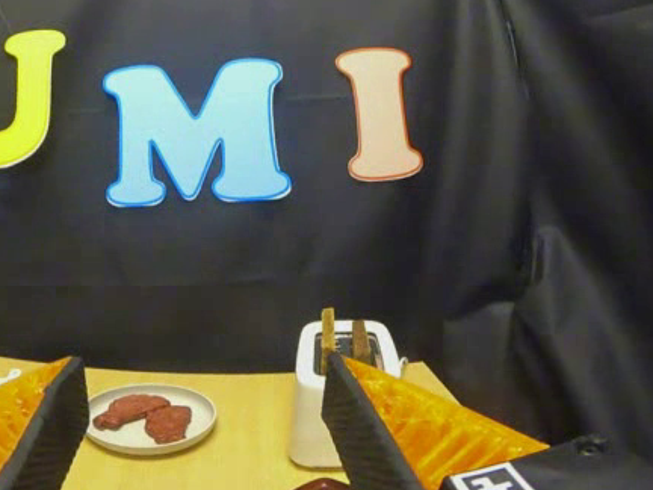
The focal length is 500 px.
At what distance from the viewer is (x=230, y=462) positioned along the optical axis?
1.876 ft

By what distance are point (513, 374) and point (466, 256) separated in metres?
0.31

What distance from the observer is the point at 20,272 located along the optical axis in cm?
86.6

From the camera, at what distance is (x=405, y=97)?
1.01 meters

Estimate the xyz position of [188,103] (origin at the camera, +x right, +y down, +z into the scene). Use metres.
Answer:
(-0.271, -0.318, 0.906)

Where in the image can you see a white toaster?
[321,395]

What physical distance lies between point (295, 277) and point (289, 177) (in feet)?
0.75

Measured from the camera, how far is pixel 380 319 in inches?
41.48

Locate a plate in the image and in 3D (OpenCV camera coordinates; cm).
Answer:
[150,416], at (-23.2, 29.0, 63.3)

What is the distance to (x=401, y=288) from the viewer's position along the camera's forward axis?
1.06 meters

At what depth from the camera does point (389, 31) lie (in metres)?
0.97

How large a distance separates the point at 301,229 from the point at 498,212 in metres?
0.43

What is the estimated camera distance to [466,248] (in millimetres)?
1041

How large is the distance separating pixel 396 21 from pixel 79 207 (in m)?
0.82

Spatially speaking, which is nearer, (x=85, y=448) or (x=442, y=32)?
(x=85, y=448)

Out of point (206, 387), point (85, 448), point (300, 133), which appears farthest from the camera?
point (300, 133)

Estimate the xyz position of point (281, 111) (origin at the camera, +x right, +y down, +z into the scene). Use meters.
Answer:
(-0.084, -0.302, 0.943)

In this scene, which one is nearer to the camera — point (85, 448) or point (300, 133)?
point (85, 448)

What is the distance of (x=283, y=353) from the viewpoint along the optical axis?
1008 millimetres
